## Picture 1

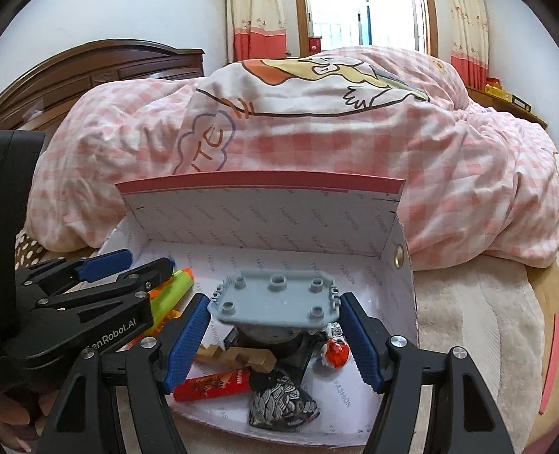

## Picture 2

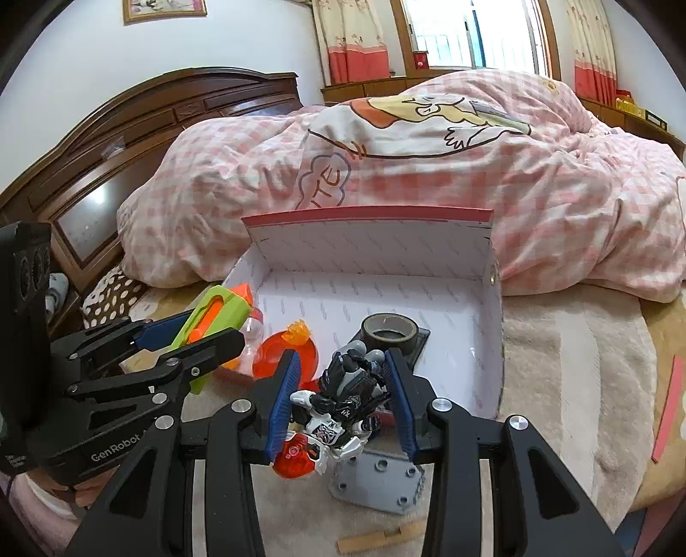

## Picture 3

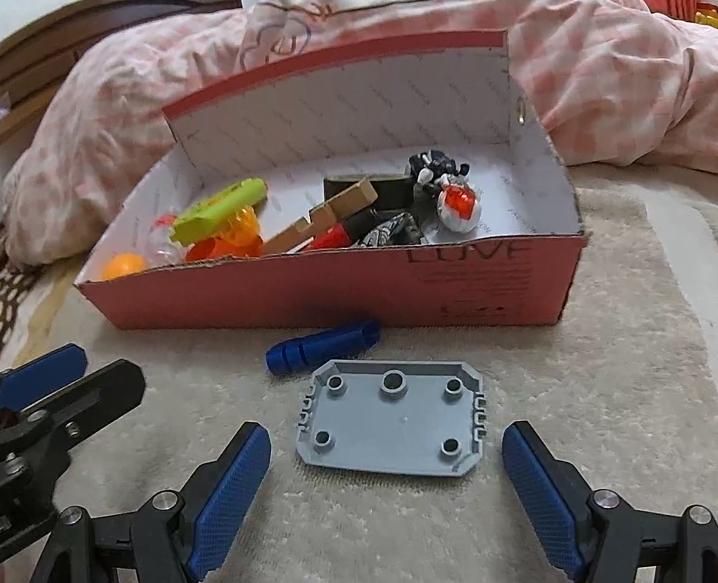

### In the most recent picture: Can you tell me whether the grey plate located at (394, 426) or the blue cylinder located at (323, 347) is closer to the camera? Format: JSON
{"estimate": "grey plate"}

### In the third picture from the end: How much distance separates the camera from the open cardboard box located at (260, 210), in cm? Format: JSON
{"estimate_cm": 19.7}

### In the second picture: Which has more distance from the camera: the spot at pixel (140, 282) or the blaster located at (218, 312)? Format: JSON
{"estimate": "spot at pixel (140, 282)"}

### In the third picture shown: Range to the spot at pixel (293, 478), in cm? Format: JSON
{"estimate_cm": 11.9}

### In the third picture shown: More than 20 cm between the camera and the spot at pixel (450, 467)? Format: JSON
{"estimate": false}

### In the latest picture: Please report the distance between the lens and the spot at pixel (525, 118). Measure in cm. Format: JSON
{"estimate_cm": 18.4}

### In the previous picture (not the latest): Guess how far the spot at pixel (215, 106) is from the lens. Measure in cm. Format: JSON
{"estimate_cm": 104.8}

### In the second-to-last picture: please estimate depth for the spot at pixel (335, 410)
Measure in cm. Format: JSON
{"estimate_cm": 9.7}

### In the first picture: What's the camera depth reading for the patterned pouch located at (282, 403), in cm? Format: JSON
{"estimate_cm": 9.8}

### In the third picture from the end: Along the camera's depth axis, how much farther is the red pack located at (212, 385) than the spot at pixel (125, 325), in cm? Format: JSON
{"estimate_cm": 3.9}

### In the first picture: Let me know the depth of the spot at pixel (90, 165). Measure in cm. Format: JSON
{"estimate_cm": 22.0}

